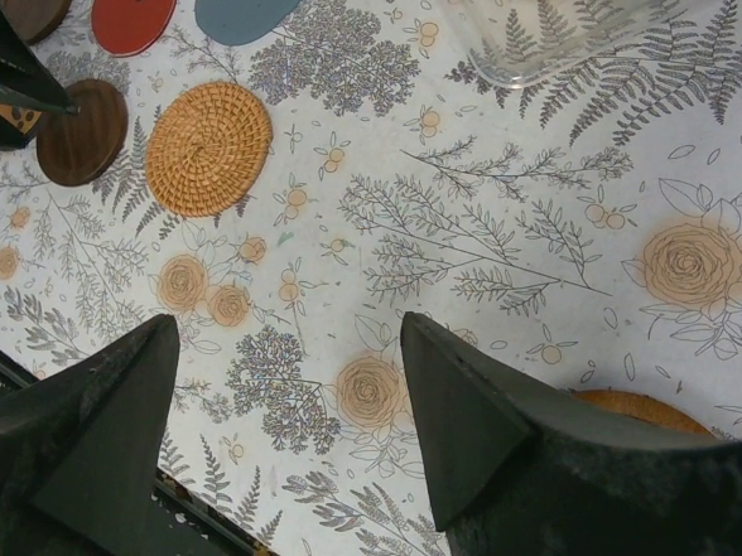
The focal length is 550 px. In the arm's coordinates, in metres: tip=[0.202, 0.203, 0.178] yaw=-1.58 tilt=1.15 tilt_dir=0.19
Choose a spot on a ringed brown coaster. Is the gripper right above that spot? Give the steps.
Ringed brown coaster: pixel (206, 153)
Going straight down, the gripper lands at: (417, 357)
Offset right in the image ≈ -0.135 m
Offset up in the image ≈ 0.142 m
Image right, in the arm's axes = (cos(yaw), sin(yaw)) = (cos(-1.58), sin(-1.58)) = (-0.009, -1.000)
Image up, in the arm's axes = (-sin(yaw), cos(yaw)) = (1.000, -0.009)
Move = offset right * image right + offset up * image up = -0.135 * (-0.009, -1.000) + 0.142 * (1.000, -0.009) = (0.143, 0.134) m
Goal = tip + move = (0.202, 0.203) + (0.143, 0.134) = (0.345, 0.337) m
Length of the move = sqrt(0.143^2 + 0.134^2) = 0.196 m
Lined up (within 0.02 m)? 0.196 >= 0.02, so no
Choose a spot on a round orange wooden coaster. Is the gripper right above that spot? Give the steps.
Round orange wooden coaster: pixel (135, 0)
Going straight down, the gripper lands at: (417, 357)
Offset right in the image ≈ -0.209 m
Offset up in the image ≈ 0.289 m
Image right, in the arm's axes = (cos(yaw), sin(yaw)) = (cos(-1.58), sin(-1.58)) = (-0.009, -1.000)
Image up, in the arm's axes = (-sin(yaw), cos(yaw)) = (1.000, -0.009)
Move = offset right * image right + offset up * image up = -0.209 * (-0.009, -1.000) + 0.289 * (1.000, -0.009) = (0.291, 0.206) m
Goal = tip + move = (0.202, 0.203) + (0.291, 0.206) = (0.493, 0.409) m
Length of the move = sqrt(0.291^2 + 0.206^2) = 0.357 m
Lined up (within 0.02 m)? 0.357 >= 0.02, so no
